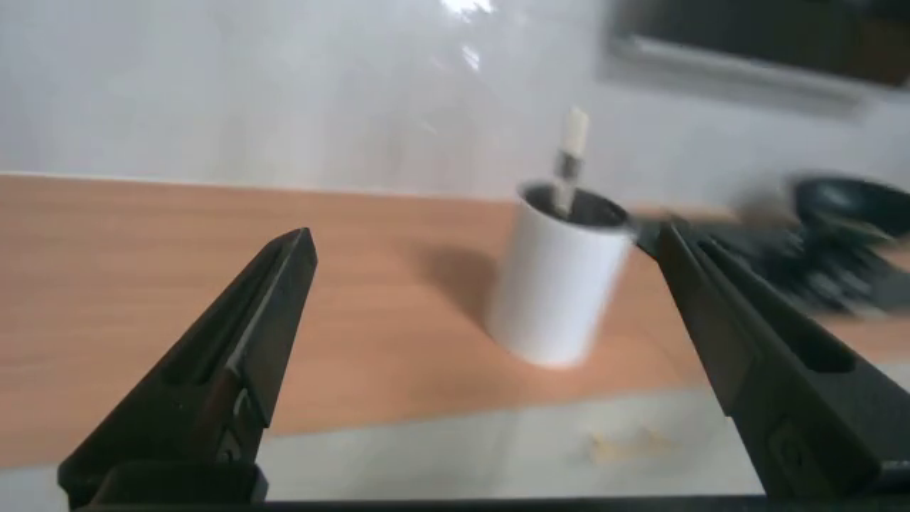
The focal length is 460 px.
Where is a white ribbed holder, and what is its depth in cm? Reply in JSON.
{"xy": [560, 269], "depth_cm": 53.6}
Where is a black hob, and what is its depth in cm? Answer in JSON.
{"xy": [835, 278], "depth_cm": 91.5}
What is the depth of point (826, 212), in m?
1.081
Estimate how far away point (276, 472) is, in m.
0.502
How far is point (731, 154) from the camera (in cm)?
125.3
